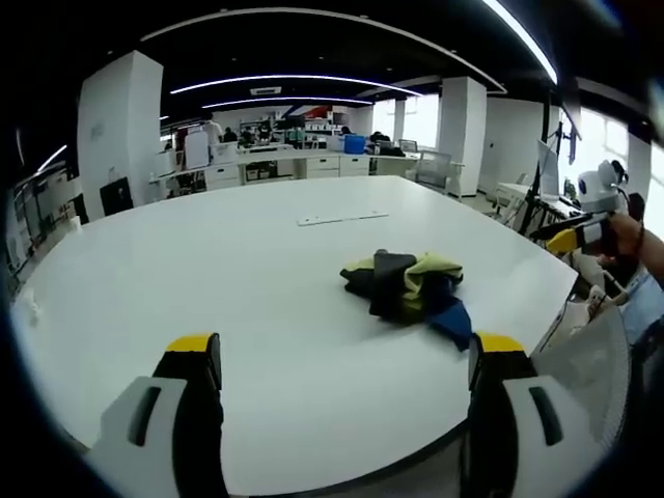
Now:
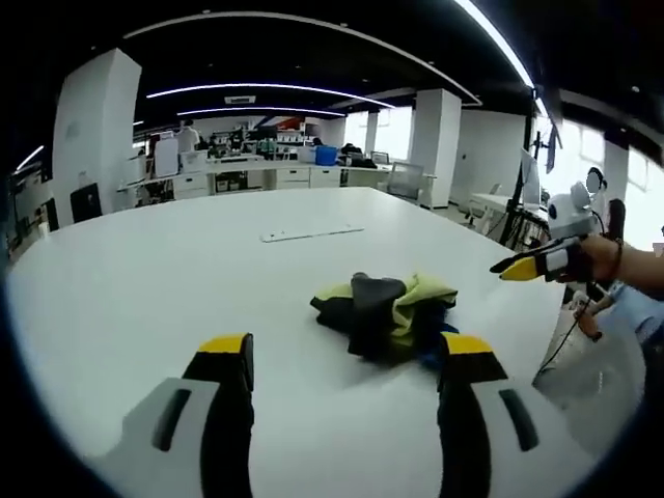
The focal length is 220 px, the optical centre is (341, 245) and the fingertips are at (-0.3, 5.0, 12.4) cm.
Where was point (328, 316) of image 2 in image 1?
[356, 285]
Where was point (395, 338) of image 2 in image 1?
[407, 301]
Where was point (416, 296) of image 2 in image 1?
[424, 267]
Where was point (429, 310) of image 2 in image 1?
[436, 281]
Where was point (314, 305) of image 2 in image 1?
[343, 275]
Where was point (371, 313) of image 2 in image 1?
[387, 280]
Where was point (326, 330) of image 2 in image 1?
[351, 296]
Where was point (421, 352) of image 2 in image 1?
[429, 314]
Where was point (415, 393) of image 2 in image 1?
[423, 349]
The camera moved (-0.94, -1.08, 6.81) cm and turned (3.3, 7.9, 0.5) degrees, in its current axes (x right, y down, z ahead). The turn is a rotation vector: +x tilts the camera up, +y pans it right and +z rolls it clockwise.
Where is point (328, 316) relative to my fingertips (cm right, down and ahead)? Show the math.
Same point in image 1: (356, 285)
Lens distortion: too large to triangulate
Estimated depth ≈ 28.6 cm
Right of the camera ≈ -1.8 cm
Down from the camera ≈ 9.6 cm
From the fingertips = (right, down, depth) − fingertips = (-1.8, 9.6, 28.6) − (-0.3, 5.0, 12.4) = (-1.5, 4.6, 16.2) cm
Between the fingers? no
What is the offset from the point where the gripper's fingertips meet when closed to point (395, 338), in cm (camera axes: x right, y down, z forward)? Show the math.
Same point in image 1: (407, 301)
Lens distortion: too large to triangulate
Estimated depth ≈ 23.7 cm
Right of the camera ≈ 6.4 cm
Down from the camera ≈ 10.9 cm
From the fingertips = (right, down, depth) − fingertips = (6.4, 10.9, 23.7) − (-0.3, 5.0, 12.4) = (6.7, 5.9, 11.3) cm
Between the fingers? no
